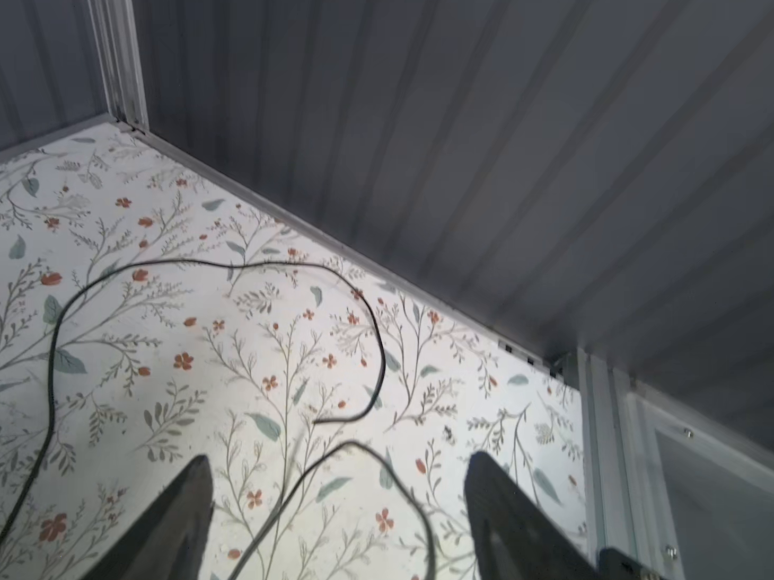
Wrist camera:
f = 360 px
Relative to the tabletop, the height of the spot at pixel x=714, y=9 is 0.313 meters.
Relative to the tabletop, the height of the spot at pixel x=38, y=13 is 0.114 meters.
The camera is 0.314 meters above the tabletop.
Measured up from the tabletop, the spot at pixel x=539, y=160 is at 0.176 meters.
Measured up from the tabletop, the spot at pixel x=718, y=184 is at 0.222 meters.
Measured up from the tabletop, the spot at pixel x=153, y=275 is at 0.000 meters.
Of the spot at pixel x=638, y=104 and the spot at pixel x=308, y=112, the spot at pixel x=308, y=112 is lower.
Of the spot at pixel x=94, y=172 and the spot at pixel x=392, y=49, the spot at pixel x=94, y=172 is lower.
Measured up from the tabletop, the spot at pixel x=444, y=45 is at 0.228 meters.
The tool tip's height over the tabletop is 0.213 meters.
